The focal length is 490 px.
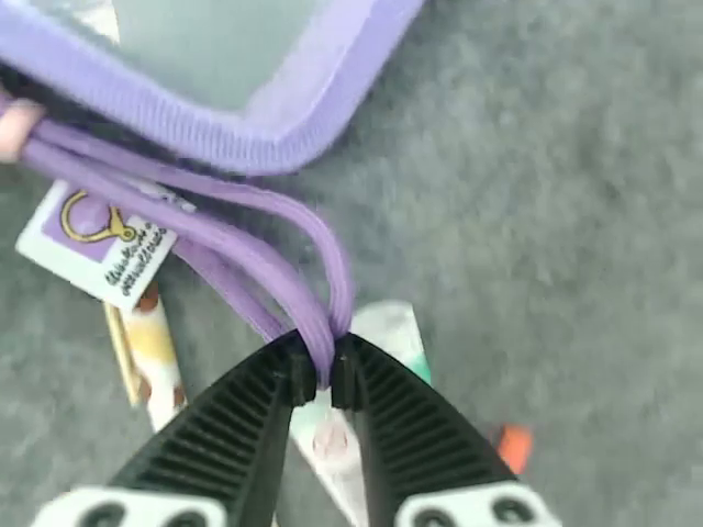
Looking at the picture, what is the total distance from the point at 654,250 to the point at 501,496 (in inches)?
4.26

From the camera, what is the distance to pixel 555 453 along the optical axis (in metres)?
0.173

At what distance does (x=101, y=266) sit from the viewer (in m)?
0.118

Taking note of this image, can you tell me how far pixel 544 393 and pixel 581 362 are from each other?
0.016m

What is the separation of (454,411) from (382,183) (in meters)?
0.064

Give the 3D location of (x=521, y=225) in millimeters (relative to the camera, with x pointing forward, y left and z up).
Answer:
(143, -46, 11)

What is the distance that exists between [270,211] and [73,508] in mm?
75

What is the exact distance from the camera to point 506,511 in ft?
0.242

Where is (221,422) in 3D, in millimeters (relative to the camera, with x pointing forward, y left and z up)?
(93, 27, -30)

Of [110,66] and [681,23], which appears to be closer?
[110,66]

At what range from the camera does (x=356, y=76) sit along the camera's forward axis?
114mm

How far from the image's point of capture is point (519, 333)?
15.5cm

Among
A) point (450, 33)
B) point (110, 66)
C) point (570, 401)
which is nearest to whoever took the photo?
point (110, 66)

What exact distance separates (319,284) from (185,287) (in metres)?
0.037

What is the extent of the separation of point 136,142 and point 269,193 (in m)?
0.034

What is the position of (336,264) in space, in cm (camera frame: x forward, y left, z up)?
(12.2, 0.6, 0.0)

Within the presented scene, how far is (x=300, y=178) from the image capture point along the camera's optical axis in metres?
0.131

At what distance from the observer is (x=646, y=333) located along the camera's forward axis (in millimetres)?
160

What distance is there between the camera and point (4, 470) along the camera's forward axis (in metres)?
0.152

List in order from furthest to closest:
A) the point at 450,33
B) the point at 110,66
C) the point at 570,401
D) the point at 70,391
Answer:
the point at 570,401 > the point at 70,391 > the point at 450,33 > the point at 110,66

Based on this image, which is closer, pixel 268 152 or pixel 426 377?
pixel 268 152

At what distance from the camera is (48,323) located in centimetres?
13.7
